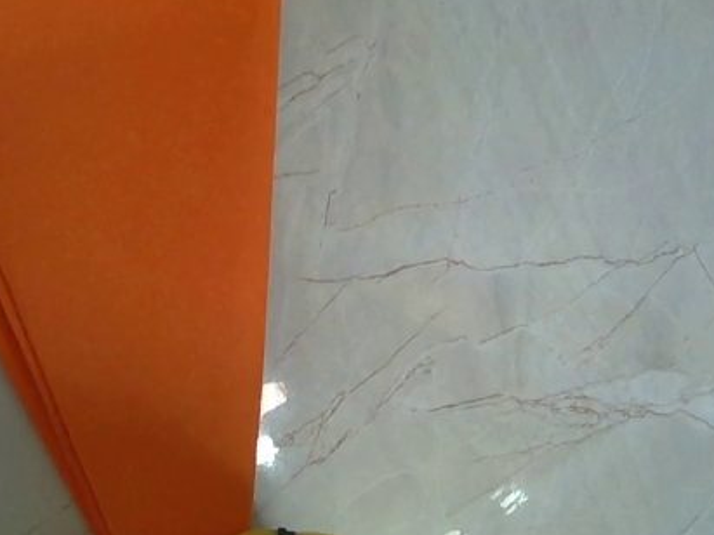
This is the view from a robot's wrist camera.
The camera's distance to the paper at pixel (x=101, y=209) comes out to 7 cm.
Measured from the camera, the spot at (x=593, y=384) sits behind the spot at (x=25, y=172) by 7 cm.
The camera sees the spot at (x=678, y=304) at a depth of 16 cm.
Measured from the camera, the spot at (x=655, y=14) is 14 cm away.
